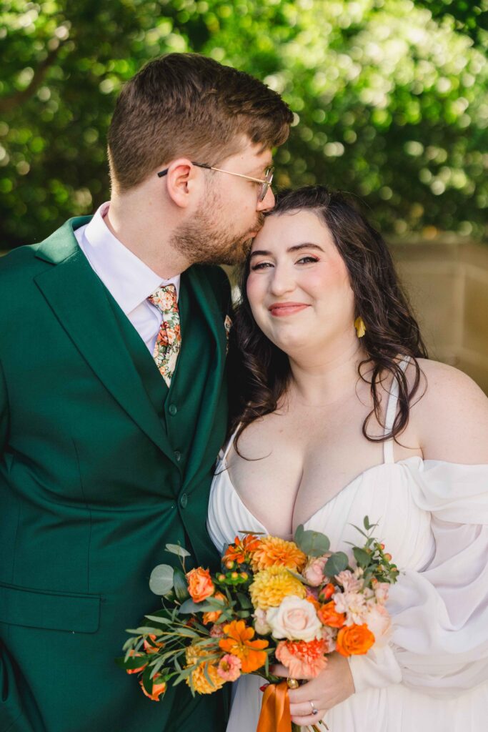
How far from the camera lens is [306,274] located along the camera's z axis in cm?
289

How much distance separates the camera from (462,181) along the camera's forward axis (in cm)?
777

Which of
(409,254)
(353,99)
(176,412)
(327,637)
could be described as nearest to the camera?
(327,637)

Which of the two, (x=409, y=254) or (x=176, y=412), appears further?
(x=409, y=254)

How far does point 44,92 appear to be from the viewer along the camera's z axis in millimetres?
6863

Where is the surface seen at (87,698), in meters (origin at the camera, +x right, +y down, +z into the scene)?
(-0.49, 1.03, 2.57)

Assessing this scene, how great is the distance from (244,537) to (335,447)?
0.44 metres

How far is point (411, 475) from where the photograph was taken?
8.75 feet

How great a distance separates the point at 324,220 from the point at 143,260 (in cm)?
68

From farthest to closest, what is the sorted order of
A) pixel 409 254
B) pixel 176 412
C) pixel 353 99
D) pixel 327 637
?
pixel 409 254 > pixel 353 99 > pixel 176 412 > pixel 327 637

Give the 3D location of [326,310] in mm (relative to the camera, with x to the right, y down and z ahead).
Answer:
(287, -194, 2896)

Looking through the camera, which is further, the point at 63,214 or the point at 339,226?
the point at 63,214

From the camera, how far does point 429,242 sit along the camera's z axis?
24.5 ft

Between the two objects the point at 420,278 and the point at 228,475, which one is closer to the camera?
the point at 228,475

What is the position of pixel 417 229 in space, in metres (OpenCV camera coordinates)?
(1.84, -1.44, 8.78)

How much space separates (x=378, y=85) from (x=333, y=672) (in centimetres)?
474

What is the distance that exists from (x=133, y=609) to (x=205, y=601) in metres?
0.37

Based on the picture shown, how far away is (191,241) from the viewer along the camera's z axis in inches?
112

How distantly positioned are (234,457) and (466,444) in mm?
871

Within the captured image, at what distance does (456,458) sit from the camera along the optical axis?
261cm

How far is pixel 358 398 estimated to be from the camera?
2977 mm

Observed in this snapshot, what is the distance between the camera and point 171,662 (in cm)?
254

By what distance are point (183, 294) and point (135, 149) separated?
53 centimetres
